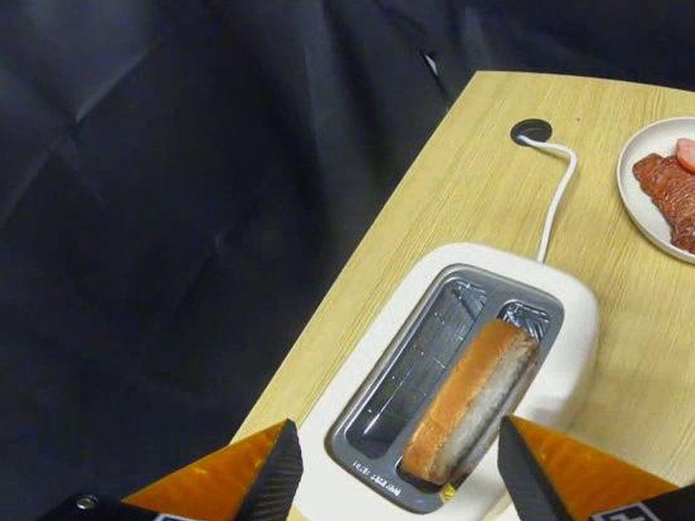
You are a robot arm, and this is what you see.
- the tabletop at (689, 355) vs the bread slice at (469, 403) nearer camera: the bread slice
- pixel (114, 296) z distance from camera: 64.9 cm
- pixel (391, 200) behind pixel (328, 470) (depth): 35.5 cm
